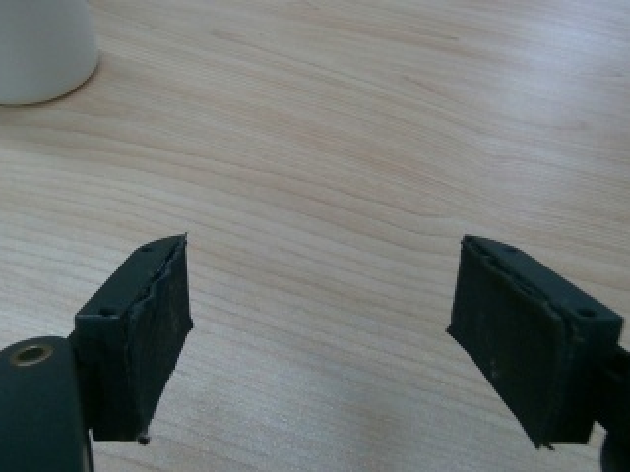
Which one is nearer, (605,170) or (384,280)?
(384,280)

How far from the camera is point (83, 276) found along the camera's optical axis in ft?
0.463

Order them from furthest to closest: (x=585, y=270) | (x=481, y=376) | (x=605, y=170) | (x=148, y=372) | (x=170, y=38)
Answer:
(x=170, y=38)
(x=605, y=170)
(x=585, y=270)
(x=481, y=376)
(x=148, y=372)

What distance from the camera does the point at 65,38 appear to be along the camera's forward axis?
0.182 meters

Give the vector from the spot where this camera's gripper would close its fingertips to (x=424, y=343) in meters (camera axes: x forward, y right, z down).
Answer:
(0.030, 0.035, 0.027)

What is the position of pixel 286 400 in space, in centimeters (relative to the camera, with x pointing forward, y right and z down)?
(12.6, -0.9, 4.9)

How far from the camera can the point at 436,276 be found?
15.9cm

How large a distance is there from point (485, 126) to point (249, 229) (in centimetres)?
13.3

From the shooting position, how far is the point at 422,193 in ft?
0.606

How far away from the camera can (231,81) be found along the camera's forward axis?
21.8cm

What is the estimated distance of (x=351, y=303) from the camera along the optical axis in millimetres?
148

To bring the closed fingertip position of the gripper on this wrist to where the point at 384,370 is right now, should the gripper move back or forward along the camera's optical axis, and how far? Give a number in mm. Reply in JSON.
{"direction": "forward", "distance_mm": 22}

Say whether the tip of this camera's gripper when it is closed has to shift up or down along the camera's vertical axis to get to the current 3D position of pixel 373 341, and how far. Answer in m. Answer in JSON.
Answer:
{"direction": "down", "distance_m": 0.026}

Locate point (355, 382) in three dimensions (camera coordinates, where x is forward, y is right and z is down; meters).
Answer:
(0.131, 0.012, 0.045)

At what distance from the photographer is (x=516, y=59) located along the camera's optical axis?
0.864 ft

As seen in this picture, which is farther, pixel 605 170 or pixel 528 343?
pixel 605 170

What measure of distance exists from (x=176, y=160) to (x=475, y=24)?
8.72 inches

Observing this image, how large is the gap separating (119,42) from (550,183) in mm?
232

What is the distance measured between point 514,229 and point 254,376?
0.120m

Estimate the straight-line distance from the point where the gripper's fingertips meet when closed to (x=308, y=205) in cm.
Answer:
6.4

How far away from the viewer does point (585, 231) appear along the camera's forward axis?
0.183 metres

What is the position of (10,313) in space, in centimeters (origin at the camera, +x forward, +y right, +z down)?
(13.0, -9.8, 2.5)

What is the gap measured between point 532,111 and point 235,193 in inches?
6.48

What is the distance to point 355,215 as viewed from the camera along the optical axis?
6.80 inches

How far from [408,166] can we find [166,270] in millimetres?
139

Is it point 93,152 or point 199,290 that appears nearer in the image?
point 199,290

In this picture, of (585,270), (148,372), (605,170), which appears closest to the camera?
(148,372)
